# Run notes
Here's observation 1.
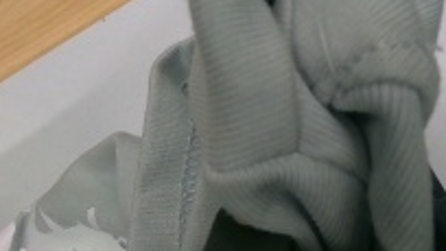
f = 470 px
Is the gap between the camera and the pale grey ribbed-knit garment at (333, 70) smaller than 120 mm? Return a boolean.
True
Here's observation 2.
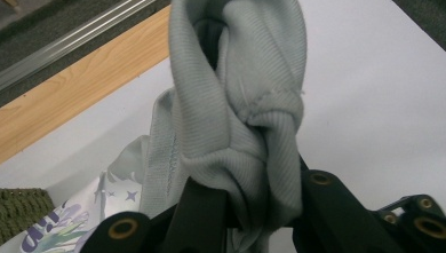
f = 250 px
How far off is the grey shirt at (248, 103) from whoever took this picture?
~71 mm.
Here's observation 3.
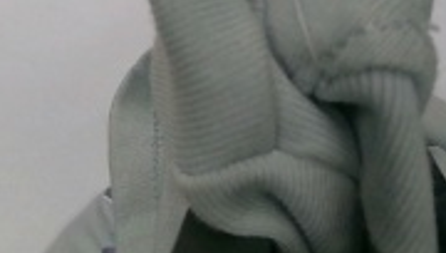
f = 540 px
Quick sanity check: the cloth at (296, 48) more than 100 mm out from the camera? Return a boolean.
False
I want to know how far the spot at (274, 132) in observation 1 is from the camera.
~69 mm.
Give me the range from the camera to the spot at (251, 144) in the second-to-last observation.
~72 mm.
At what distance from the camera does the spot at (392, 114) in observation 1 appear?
~64 mm.
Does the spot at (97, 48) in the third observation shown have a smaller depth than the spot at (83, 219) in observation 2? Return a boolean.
False
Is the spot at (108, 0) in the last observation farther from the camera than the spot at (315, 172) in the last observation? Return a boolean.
True
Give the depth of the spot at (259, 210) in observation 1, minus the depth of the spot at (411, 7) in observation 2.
-1039 mm.
